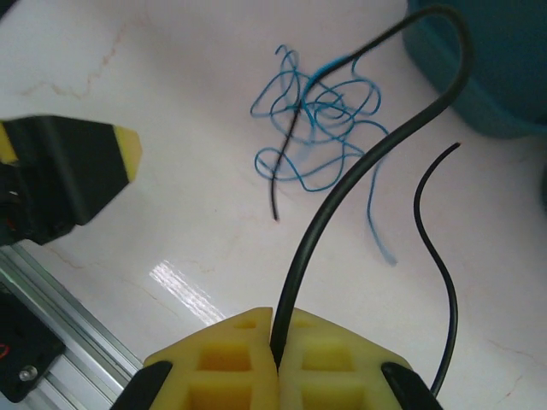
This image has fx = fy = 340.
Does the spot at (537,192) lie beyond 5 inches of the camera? yes
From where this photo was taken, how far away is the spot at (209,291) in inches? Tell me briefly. 11.8 inches or so.
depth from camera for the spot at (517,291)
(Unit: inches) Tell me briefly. Roughly 10.5 inches.
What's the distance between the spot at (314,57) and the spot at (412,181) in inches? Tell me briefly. Roughly 5.4 inches in a straight line.
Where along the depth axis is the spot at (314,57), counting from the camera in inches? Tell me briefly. Close to 11.6 inches.
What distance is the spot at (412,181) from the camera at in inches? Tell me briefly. Roughly 11.1 inches.
